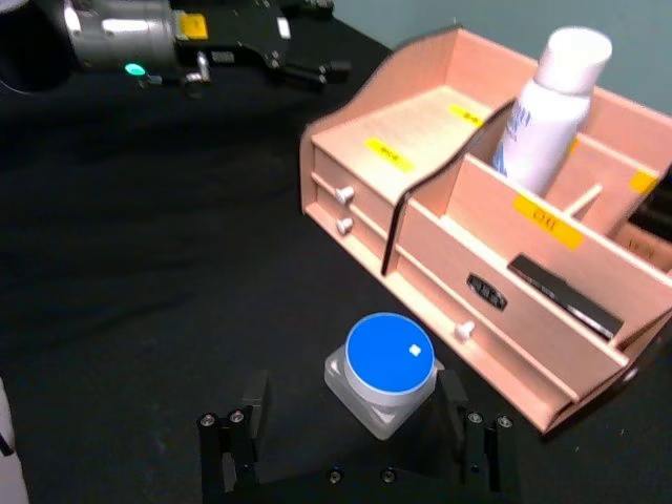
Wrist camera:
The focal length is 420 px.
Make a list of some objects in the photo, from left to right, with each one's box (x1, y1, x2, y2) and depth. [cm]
- wooden desk organizer: [300, 27, 672, 433], 31.9 cm
- white bottle: [492, 27, 612, 196], 25.2 cm
- black rectangular object: [508, 254, 624, 340], 26.4 cm

